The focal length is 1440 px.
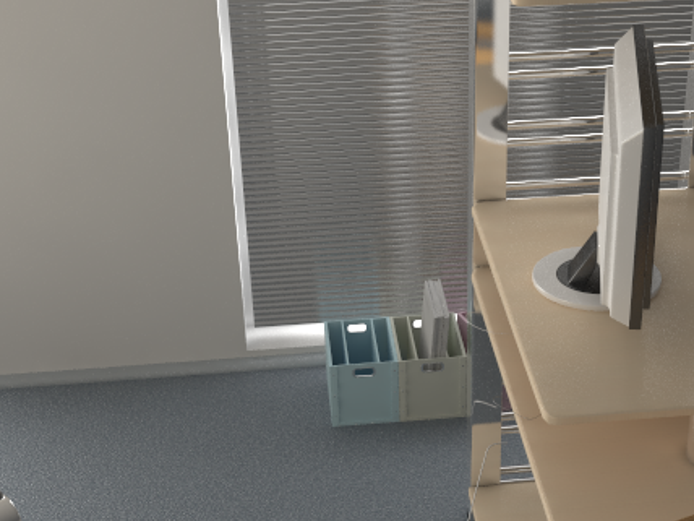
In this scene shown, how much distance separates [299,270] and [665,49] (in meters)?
1.50

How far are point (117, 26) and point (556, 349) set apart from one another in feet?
5.62

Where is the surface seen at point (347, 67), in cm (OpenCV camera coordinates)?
(0, -51, 390)

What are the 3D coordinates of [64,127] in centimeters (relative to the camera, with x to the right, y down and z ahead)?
(-74, -35, 384)

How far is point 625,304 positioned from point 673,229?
1.66 feet

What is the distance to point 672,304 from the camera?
2.64 meters

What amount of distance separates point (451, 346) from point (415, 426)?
309 millimetres

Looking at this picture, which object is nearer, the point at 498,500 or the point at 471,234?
the point at 471,234

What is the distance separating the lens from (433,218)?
4.12 meters

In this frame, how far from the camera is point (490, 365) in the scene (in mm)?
3264

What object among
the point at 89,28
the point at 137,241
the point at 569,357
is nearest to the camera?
the point at 569,357

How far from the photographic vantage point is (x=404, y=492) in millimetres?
3633

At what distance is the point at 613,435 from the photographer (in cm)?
255

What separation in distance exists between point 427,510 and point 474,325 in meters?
0.60

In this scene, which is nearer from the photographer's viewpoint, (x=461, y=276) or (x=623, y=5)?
(x=623, y=5)

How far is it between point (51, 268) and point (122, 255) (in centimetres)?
20

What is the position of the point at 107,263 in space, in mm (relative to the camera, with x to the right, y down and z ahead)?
(-662, 11, 4028)

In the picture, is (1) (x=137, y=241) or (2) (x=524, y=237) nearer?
(2) (x=524, y=237)

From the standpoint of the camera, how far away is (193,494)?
3.66 metres

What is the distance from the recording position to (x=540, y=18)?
387cm

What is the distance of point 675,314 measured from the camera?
8.56 ft

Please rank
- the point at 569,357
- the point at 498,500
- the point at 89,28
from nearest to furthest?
the point at 569,357 < the point at 498,500 < the point at 89,28

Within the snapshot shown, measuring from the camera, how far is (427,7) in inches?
151
